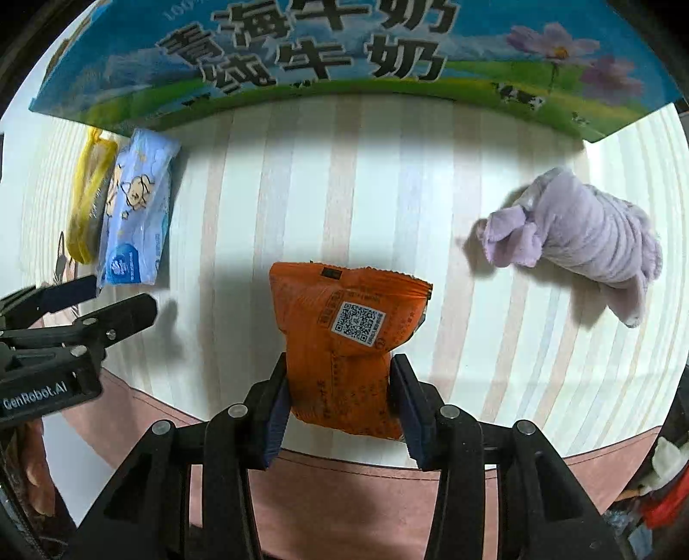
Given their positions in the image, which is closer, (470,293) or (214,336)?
(470,293)

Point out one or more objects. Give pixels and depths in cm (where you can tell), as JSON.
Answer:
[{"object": "orange snack packet", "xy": [349, 340], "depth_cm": 8.9}, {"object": "purple plush", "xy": [577, 241]}]

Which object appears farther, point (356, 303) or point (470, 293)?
point (470, 293)

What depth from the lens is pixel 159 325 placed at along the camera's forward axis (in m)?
0.161

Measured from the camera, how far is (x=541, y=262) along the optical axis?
0.116 metres

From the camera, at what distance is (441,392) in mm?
135

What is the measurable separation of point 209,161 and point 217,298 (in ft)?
0.283

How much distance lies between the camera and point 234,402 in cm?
15.9

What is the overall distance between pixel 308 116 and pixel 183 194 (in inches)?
3.66

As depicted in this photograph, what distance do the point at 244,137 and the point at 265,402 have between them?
0.464 feet

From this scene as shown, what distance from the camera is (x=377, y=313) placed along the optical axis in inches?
3.51

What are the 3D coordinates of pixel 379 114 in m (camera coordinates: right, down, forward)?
(0.019, -0.094, 0.118)

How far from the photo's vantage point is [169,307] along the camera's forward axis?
156 mm

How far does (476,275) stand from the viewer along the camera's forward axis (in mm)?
123

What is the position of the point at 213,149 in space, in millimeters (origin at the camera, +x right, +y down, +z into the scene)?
(-81, -88, 135)

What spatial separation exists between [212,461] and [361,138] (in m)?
0.146

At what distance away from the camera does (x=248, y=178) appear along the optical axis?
0.441ft

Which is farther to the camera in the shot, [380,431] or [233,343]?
[233,343]
